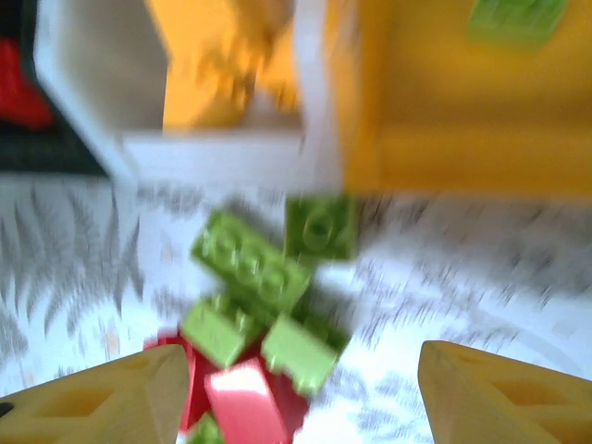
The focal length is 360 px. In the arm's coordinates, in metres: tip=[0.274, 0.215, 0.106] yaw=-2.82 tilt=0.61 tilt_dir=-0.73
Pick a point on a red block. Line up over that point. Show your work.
Red block: at (257, 409)
Where the gripper would land: (361, 305)
Error right in the picture ~ -0.044 m
Error up in the picture ~ -0.043 m
Picture right, in the arm's axes = (cos(yaw), sin(yaw)) = (cos(-2.82), sin(-2.82)) = (-0.949, -0.316)
Picture up, in the arm's axes = (-sin(yaw), cos(yaw)) = (0.316, -0.949)
Move = error right * picture right + error up * picture up = -0.044 * (-0.949, -0.316) + (-0.043) * (0.316, -0.949) = (0.028, 0.055) m
Goal = tip + move = (0.274, 0.215) + (0.028, 0.055) = (0.302, 0.270) m
Distance to move = sqrt(0.028**2 + 0.055**2) = 0.062 m
Already lined up (within 0.02 m)? 0.062 >= 0.02, so no
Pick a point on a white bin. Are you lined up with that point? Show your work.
White bin: at (99, 55)
Where the gripper would land: (361, 305)
Error right in the picture ~ -0.103 m
Error up in the picture ~ 0.118 m
Picture right, in the arm's axes = (cos(yaw), sin(yaw)) = (cos(-2.82), sin(-2.82)) = (-0.949, -0.316)
Picture up, in the arm's axes = (-sin(yaw), cos(yaw)) = (0.316, -0.949)
Move = error right * picture right + error up * picture up = -0.103 * (-0.949, -0.316) + 0.118 * (0.316, -0.949) = (0.135, -0.079) m
Goal = tip + move = (0.274, 0.215) + (0.135, -0.079) = (0.409, 0.136) m
Distance to move = sqrt(0.135**2 + (-0.079)**2) = 0.156 m
Lined up (within 0.02 m)? 0.156 >= 0.02, so no
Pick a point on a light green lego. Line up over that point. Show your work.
Light green lego: at (529, 22)
Where the gripper would land: (361, 305)
Error right in the picture ~ 0.074 m
Error up in the picture ~ 0.114 m
Picture right, in the arm's axes = (cos(yaw), sin(yaw)) = (cos(-2.82), sin(-2.82)) = (-0.949, -0.316)
Picture up, in the arm's axes = (-sin(yaw), cos(yaw)) = (0.316, -0.949)
Move = error right * picture right + error up * picture up = 0.074 * (-0.949, -0.316) + 0.114 * (0.316, -0.949) = (-0.034, -0.132) m
Goal = tip + move = (0.274, 0.215) + (-0.034, -0.132) = (0.240, 0.083) m
Distance to move = sqrt((-0.034)**2 + (-0.132)**2) = 0.136 m
Already lined up (within 0.02 m)? 0.136 >= 0.02, so no
